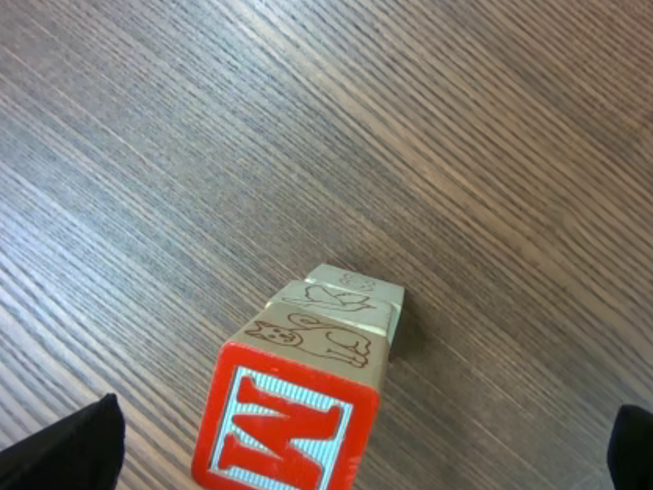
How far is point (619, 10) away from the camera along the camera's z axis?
15.4cm

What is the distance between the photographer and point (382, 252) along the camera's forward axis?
0.179 metres

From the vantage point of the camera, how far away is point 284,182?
182 mm

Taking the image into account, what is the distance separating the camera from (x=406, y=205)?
0.175 meters

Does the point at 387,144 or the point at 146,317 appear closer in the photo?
the point at 387,144

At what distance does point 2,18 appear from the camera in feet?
0.631

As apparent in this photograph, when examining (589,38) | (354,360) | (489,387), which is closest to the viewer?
(354,360)

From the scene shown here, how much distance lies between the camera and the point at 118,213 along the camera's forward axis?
194 millimetres

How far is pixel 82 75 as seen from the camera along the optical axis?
190 mm

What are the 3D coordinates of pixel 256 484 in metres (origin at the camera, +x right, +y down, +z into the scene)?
(-0.012, 0.043, 0.091)

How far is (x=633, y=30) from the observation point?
15.5 centimetres

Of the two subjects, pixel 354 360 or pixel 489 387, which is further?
pixel 489 387

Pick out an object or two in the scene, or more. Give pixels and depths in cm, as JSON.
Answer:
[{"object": "tower", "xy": [301, 385], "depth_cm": 9.0}]

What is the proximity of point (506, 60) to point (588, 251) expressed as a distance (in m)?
0.070

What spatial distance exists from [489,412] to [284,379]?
11.7 centimetres

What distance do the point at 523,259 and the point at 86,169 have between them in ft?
0.529

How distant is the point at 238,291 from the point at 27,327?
0.289ft

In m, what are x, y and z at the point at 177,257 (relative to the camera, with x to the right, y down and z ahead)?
(-0.054, 0.005, 0.193)
